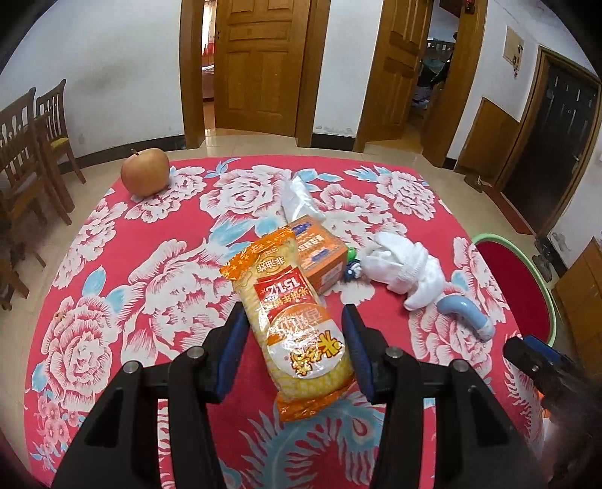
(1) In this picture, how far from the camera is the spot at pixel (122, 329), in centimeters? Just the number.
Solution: 14.5
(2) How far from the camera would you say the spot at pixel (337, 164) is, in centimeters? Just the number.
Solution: 36.2
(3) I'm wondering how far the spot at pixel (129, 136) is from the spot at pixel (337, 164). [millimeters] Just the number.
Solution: 1945
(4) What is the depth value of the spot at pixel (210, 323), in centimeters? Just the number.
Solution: 16.4
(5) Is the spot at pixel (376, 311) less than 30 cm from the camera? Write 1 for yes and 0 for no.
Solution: 1
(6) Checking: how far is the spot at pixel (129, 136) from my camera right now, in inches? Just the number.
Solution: 54.0
